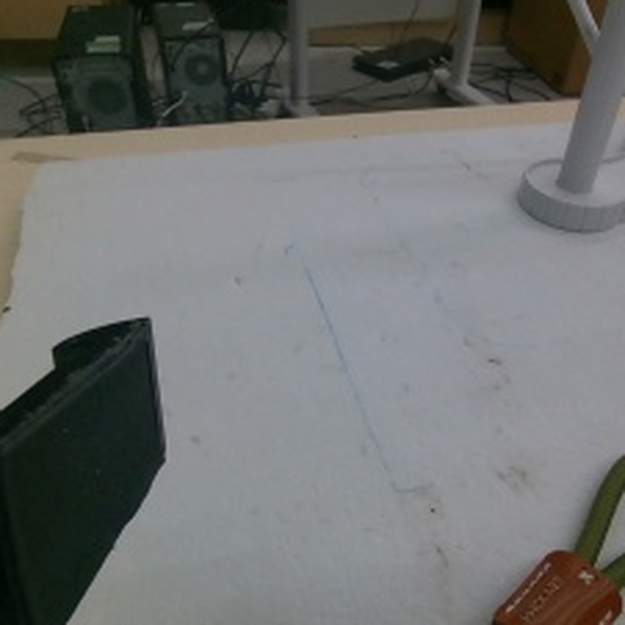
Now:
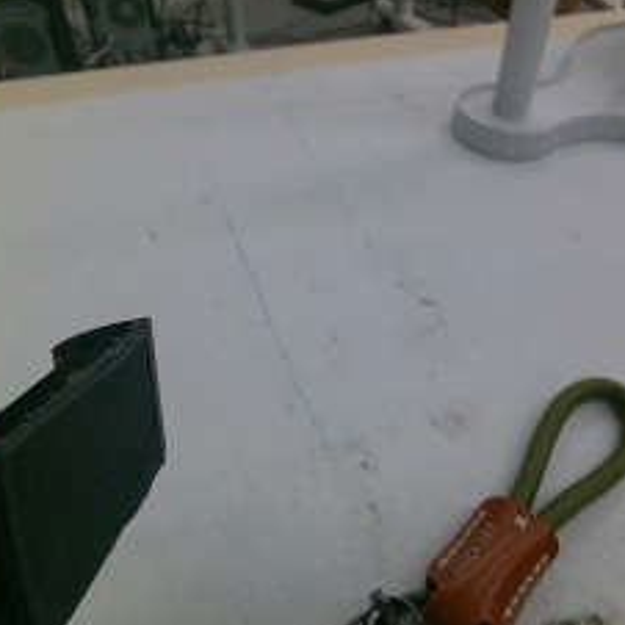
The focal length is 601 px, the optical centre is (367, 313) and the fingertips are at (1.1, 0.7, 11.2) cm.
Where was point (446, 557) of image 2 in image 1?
[512, 604]
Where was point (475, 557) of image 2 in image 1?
[541, 606]
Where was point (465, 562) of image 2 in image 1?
[532, 610]
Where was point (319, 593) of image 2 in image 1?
out of view
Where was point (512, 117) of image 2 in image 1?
[577, 191]
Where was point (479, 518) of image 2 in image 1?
[544, 570]
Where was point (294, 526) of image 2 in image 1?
[365, 562]
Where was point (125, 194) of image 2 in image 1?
[215, 241]
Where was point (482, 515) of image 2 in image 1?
[547, 568]
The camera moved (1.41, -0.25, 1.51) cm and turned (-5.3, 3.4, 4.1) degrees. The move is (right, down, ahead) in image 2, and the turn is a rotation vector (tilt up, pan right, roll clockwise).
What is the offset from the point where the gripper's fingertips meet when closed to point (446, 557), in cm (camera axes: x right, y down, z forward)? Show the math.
In image 1: (512, 604)
Lens distortion: small
With the camera's turn undone = (512, 604) rotated by (5.3, -3.4, -4.1) degrees = (487, 526)
Shift in x = 487 - 446 = 41 px
Pixels from centre = 487 - 367 = 120 px
Depth = (focal length * move right - pixels from centre * move ahead) / shift = (601 * 1.41 - 120 * 1.51) / 41 = (847.41 - 181.2) / 41 = 666.21 / 41 = 16.2 cm
Right of the camera = (x - centre x) * depth / focal length = (446 - 367) * 16.2 / 601 = 2.1 cm
Down from the camera = (y - centre y) * depth / focal length = (557 - 313) * 16.2 / 601 = 6.6 cm
Offset = (right, down, depth) - fingertips = (2.1, 6.6, 16.2) - (1.1, 0.7, 11.2) = (1.0, 5.9, 5.0) cm
Between the fingers? no
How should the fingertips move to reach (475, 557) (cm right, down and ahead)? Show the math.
In image 1: (541, 606)
Lens distortion: small
With the camera's turn undone = (541, 606) rotated by (5.3, -3.4, -4.1) degrees = (515, 525)
Shift in x = 515 - 475 = 40 px
Pixels from centre = 515 - 367 = 148 px
Depth = (focal length * move right - pixels from centre * move ahead) / shift = (601 * 1.41 - 148 * 1.51) / 40 = (847.41 - 223.48) / 40 = 623.93 / 40 = 15.6 cm
Right of the camera = (x - centre x) * depth / focal length = (475 - 367) * 15.6 / 601 = 2.8 cm
Down from the camera = (y - centre y) * depth / focal length = (557 - 313) * 15.6 / 601 = 6.3 cm
Offset = (right, down, depth) - fingertips = (2.8, 6.3, 15.6) - (1.1, 0.7, 11.2) = (1.7, 5.6, 4.4) cm
Between the fingers? no
